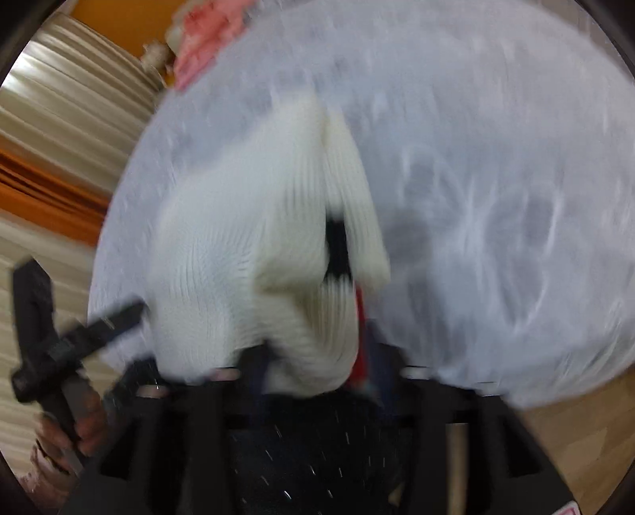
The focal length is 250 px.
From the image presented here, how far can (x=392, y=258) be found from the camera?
17.4 cm

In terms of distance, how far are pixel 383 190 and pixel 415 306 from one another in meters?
0.097

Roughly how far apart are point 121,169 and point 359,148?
1901 millimetres

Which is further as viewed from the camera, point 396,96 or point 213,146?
point 213,146

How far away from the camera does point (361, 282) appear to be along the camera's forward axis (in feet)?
0.385

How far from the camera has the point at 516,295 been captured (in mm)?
123

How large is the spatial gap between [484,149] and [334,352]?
19.7cm

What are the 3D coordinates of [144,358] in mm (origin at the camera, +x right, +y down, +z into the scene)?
(-276, 158, 300)

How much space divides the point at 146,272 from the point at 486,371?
481 mm

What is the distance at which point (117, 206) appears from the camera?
2.191ft

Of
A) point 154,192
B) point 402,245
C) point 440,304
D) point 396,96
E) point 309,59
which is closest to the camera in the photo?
point 440,304

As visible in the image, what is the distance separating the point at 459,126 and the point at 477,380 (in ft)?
0.683

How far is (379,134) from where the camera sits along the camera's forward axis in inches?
8.47

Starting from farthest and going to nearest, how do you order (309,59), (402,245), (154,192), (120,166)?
1. (120,166)
2. (154,192)
3. (309,59)
4. (402,245)

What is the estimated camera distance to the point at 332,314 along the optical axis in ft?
0.371

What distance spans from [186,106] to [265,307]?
2.788 feet

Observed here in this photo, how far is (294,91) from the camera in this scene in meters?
0.314

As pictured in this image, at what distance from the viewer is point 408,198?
181 millimetres

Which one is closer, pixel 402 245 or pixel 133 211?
pixel 402 245

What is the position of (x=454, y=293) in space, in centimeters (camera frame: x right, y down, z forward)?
(9.0, 2.3, 14.5)

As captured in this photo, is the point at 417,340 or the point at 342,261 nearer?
the point at 342,261

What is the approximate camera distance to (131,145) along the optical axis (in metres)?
1.363

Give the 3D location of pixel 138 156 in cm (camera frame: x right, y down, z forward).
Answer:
(-73.5, -42.5, 75.9)
